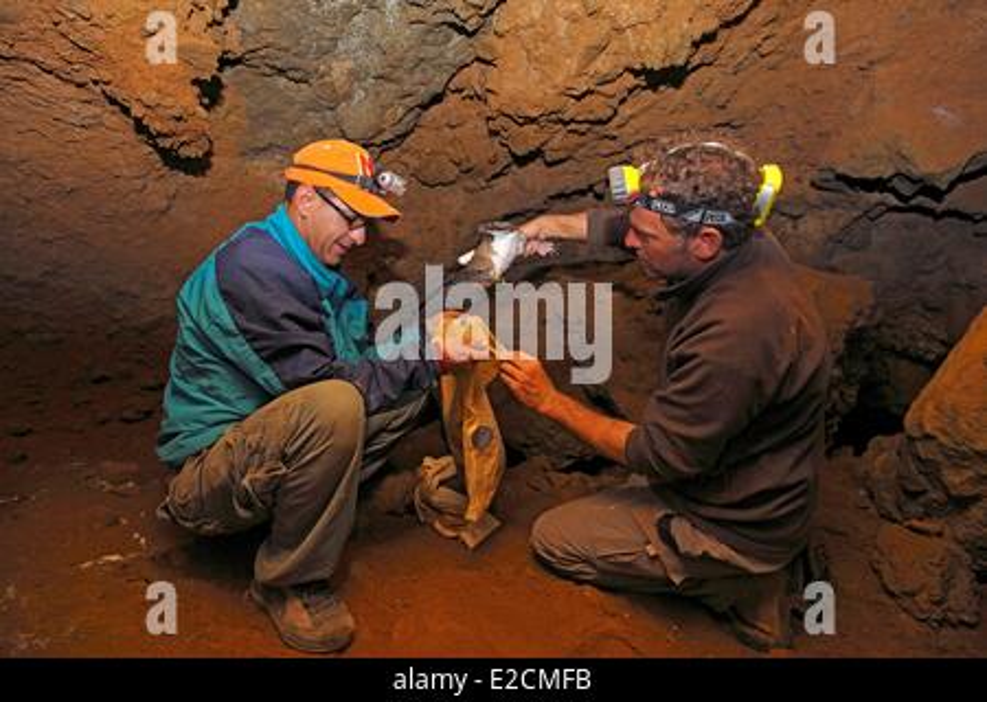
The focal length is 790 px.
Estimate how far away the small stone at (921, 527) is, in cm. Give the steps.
Edge pixels: (903, 524), (944, 529)
Real span ~ 18.3 cm
Span in pixels = sqrt((944 - 903)**2 + (529 - 524)**2) = 41 px
Depth = focal length * real span / span in pixels = 790 * 18.3 / 41 = 352.6 cm
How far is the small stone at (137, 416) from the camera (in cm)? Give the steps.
Edge pixels: (119, 418), (155, 412)
Real span ~ 18.7 cm
Span in pixels = sqrt((155 - 119)**2 + (418 - 412)**2) = 36 px
Depth = focal length * real span / span in pixels = 790 * 18.7 / 36 = 410.4 cm
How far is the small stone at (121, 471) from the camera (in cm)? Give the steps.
Edge pixels: (98, 470), (139, 471)
Real span ~ 20.1 cm
Span in pixels = sqrt((139 - 98)**2 + (471 - 470)**2) = 41 px
Depth = focal length * real span / span in pixels = 790 * 20.1 / 41 = 387.3 cm
